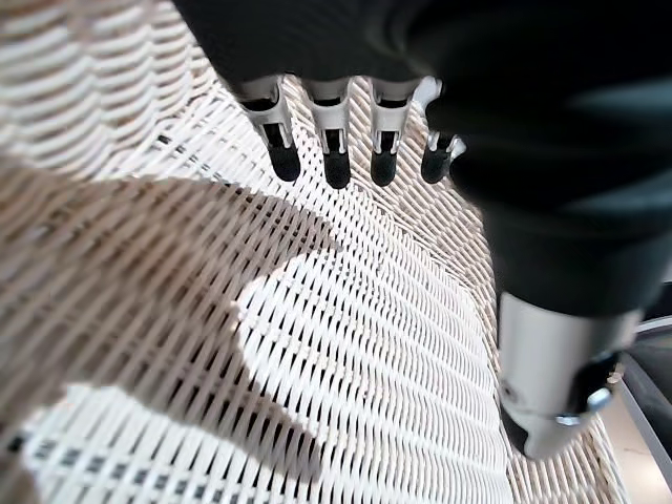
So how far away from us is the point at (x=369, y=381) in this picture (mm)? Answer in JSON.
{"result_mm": 159}
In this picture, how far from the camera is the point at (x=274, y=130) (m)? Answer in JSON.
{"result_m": 0.11}
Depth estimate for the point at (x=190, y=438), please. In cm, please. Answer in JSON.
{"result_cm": 10}
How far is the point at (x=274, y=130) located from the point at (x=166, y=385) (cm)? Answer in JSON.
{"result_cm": 9}
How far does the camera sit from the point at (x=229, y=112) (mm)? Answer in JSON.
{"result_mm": 167}
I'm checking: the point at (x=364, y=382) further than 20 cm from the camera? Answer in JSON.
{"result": false}
